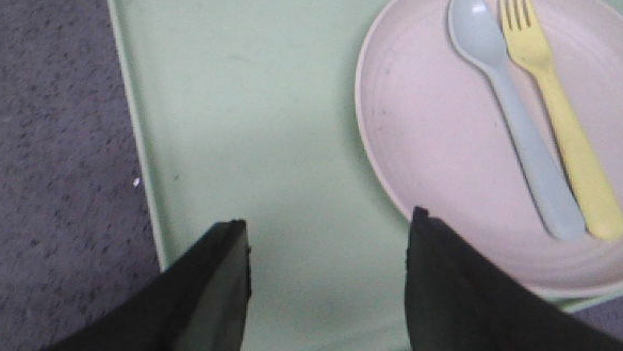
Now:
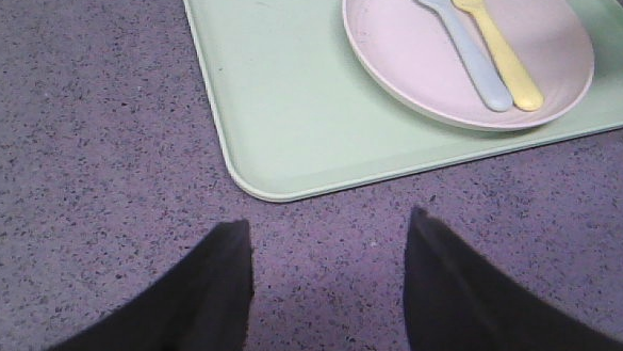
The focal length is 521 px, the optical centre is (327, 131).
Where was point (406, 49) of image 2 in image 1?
[441, 137]
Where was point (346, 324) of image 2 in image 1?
out of view
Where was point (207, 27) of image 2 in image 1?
[156, 103]
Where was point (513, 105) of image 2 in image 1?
[585, 231]
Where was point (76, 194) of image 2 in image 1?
out of view
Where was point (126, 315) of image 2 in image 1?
on the gripper
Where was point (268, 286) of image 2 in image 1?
out of view
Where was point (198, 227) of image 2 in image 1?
out of view
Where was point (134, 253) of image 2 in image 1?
out of view
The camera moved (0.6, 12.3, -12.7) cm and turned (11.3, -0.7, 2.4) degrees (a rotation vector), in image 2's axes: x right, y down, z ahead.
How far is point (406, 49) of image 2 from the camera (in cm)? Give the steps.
Match in image 1: (441, 137)
Lens distortion: small
Without the rotation = (441, 137) rotated by (-11.3, 0.7, -2.4) degrees = (453, 236)
Disparity in y = 236 - 49 = 187 px
Pixels from centre = 236 - 131 = 105 px
Depth = (focal length * move down - pixels from centre * move ahead) / disparity = (521 * 12.3 - 105 * (-12.7)) / 187 = (6408.3 - (-1333.5)) / 187 = 7741.8 / 187 = 41.4 cm
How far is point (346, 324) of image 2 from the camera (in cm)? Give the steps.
Match in image 1: out of view, so can't triangulate
Depth ~ 29.1 cm
